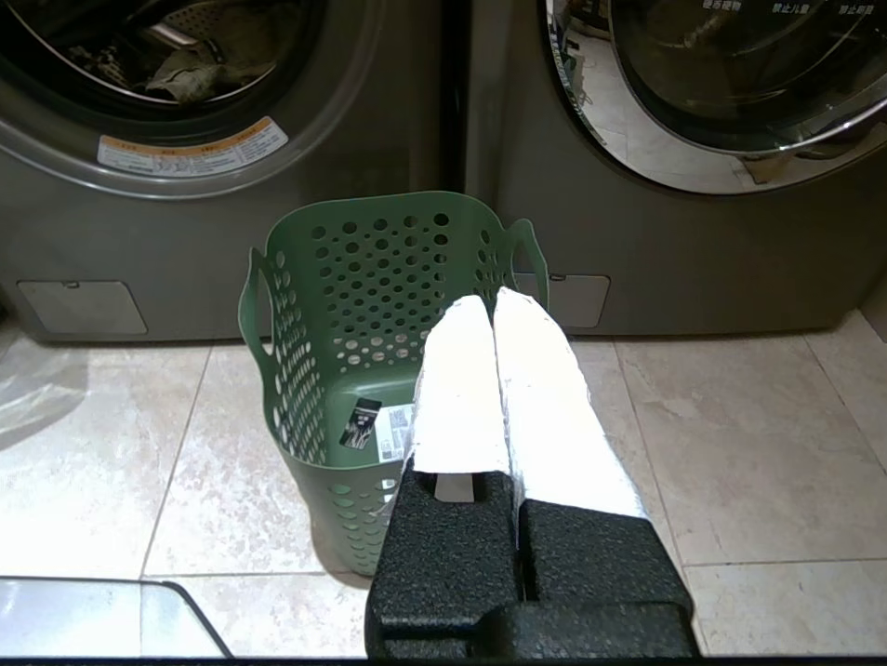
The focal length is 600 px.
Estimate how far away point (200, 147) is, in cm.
73.9
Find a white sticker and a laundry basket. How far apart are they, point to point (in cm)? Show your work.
White sticker: pixel (221, 156), depth ≈ 74.2 cm
Laundry basket: pixel (370, 261), depth ≈ 80.7 cm
Difference in the image plane ≈ 21.6 cm
Depth difference = 80.7 − 74.2 = 6.5 cm
Total distance = √(difference in the image plane² + depth difference²) = √(21.6² + 6.5²) = 22.6 cm
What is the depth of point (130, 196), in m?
0.768
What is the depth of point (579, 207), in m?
0.812
